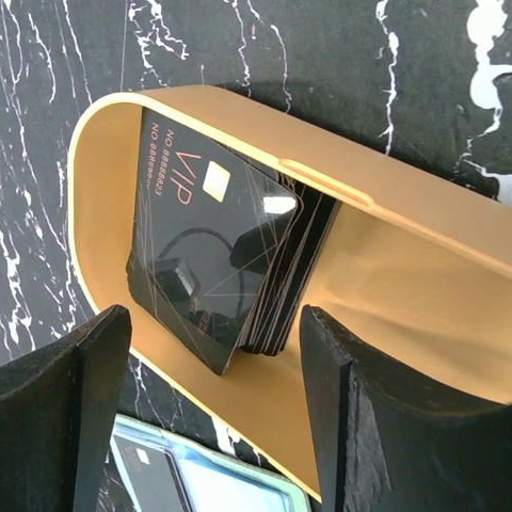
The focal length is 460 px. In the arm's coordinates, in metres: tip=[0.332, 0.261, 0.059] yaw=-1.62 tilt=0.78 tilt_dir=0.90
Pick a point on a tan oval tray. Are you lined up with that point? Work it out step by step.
Tan oval tray: pixel (485, 296)
Where the gripper would land if lowered straight down: (234, 300)
Error right in the image ≈ 0.070 m
Error up in the image ≈ 0.014 m
Image right, in the arm's axes = (cos(yaw), sin(yaw)) = (cos(-1.62), sin(-1.62)) = (-0.049, -0.999)
Image up, in the arm's axes = (-sin(yaw), cos(yaw)) = (0.999, -0.049)
Move = error right · image right + error up · image up = 0.070 · (-0.049, -0.999) + 0.014 · (0.999, -0.049) = (0.011, -0.071) m
Goal = tip + move = (0.332, 0.261) + (0.011, -0.071) = (0.343, 0.190) m
Length of the move = √(0.011² + (-0.071)²) = 0.072 m
Lined up (within 0.02 m)? 0.072 ≥ 0.02, so no
